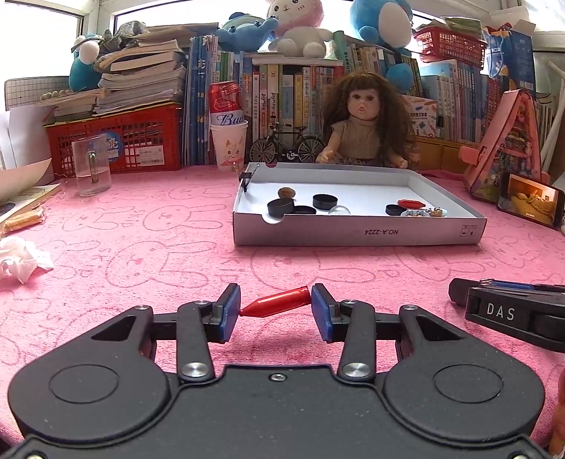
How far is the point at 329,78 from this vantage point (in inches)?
22.11

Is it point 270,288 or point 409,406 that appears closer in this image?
point 409,406

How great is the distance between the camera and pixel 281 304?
15.4 centimetres

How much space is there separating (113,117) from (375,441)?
0.676 m

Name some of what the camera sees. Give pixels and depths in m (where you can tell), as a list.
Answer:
- glass cup (91, 168)
- red basket (113, 142): 0.534 m
- white box tray (357, 234): 0.269 m

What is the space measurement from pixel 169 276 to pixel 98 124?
0.523 meters

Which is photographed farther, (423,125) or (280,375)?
(423,125)

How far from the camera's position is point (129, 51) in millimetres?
438

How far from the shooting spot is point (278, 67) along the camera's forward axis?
548 mm

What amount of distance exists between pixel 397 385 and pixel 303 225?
0.214m

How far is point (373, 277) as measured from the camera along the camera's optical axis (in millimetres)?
230

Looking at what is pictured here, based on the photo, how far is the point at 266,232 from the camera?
265 mm

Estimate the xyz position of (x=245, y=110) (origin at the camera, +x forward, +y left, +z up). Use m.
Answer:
(0.581, 0.084, 0.270)

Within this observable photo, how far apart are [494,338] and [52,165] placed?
905 millimetres

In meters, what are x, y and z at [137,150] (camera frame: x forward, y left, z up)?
(0.545, 0.328, 0.179)

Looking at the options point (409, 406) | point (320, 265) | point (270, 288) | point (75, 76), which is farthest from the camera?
point (75, 76)

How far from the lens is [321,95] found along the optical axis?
0.578m

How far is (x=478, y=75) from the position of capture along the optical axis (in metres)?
0.547
